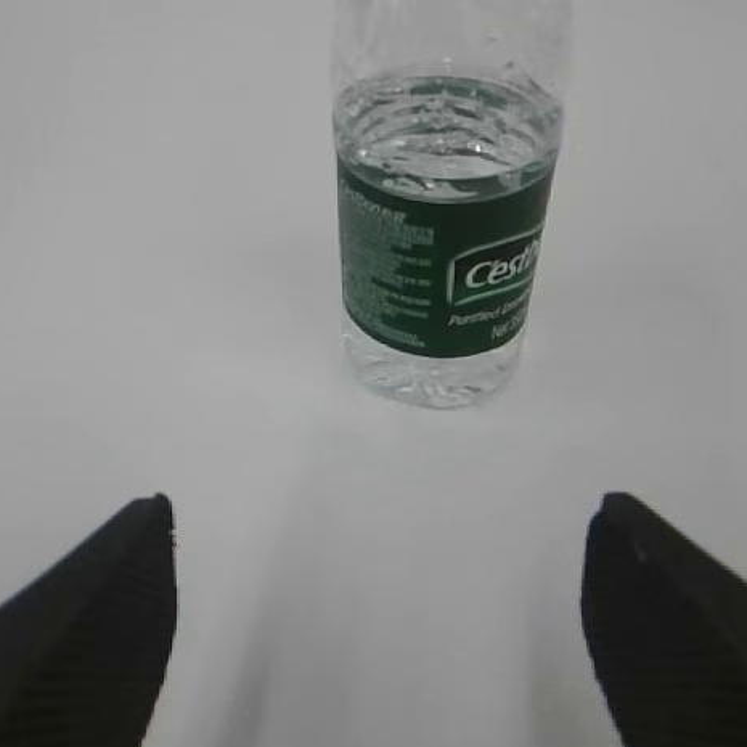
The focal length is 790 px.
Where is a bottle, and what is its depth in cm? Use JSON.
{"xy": [447, 87], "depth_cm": 17.6}
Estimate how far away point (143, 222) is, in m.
0.323
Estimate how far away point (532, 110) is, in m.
0.186
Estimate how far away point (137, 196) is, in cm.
33.6
